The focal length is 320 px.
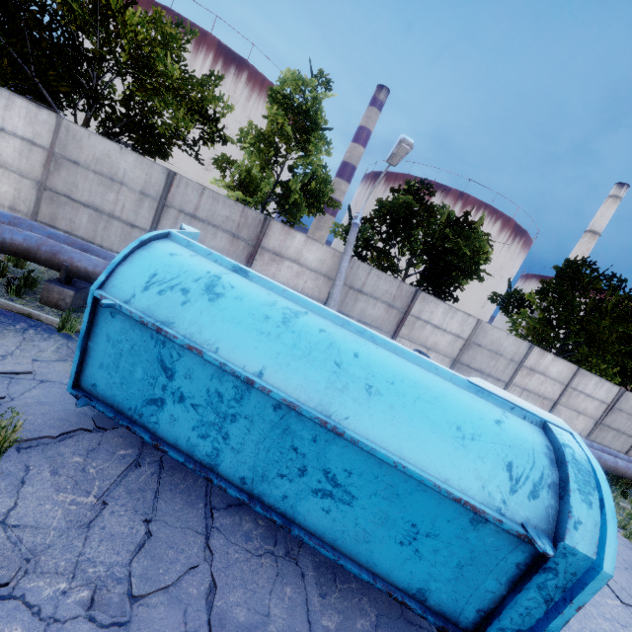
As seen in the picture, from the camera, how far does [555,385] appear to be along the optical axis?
45.2 ft

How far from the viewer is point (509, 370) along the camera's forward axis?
13.1 meters

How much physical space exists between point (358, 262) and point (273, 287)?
6994 mm

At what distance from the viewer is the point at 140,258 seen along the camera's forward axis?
3.83 metres

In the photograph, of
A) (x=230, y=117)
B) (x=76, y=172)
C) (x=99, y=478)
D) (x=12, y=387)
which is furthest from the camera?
(x=230, y=117)

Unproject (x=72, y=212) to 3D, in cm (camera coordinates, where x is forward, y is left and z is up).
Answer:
(882, 679, 288)

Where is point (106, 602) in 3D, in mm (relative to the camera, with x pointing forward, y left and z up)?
(2693, 1789, -2445)

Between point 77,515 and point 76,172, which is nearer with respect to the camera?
point 77,515

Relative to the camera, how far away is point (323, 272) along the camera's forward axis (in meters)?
10.6

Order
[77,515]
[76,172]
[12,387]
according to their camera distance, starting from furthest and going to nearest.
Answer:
1. [76,172]
2. [12,387]
3. [77,515]

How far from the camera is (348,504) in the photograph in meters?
3.23

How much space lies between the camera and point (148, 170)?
28.8 ft

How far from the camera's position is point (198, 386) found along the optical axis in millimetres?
3457

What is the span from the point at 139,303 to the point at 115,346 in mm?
624

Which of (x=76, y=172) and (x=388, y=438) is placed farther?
(x=76, y=172)

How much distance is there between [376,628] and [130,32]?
557 inches

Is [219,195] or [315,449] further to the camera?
[219,195]

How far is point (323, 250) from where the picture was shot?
34.0ft

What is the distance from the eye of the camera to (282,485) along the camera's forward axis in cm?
340

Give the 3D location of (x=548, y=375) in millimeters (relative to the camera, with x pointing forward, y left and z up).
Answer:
(13555, -9975, -2563)

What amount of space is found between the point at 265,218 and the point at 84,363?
6929mm

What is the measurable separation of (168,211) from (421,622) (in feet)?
33.6

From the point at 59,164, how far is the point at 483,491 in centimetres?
1151
